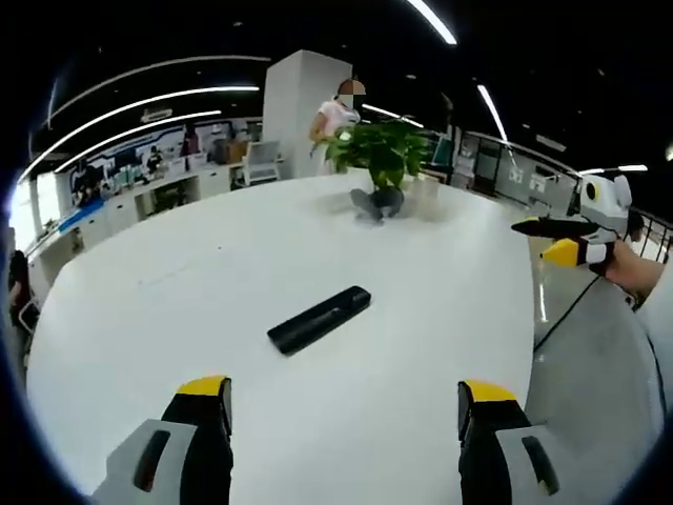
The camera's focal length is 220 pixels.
<question>In the actual world, the broad white worktop located at <315, 262> is how far from pixel <296, 457>?</question>
<answer>Just about 0.318 metres.</answer>
<question>How far back from the lens is the broad white worktop located at <315, 262>?</question>
<answer>Roughly 0.403 metres from the viewpoint.</answer>
<question>Between pixel <296, 457> and pixel <250, 415>, how much farther out is the latter?</question>
<answer>The gap is 0.028 metres.</answer>
<question>which one is more distant pixel <399, 318> or pixel <265, 423></question>
<answer>The farther one is pixel <399, 318>.</answer>
<question>Depth estimate for pixel <227, 169>, please.</question>
<answer>Close to 2.022 metres.</answer>
<question>Range to pixel <256, 120>?</question>
<answer>It's roughly 4.054 metres from the lens.</answer>
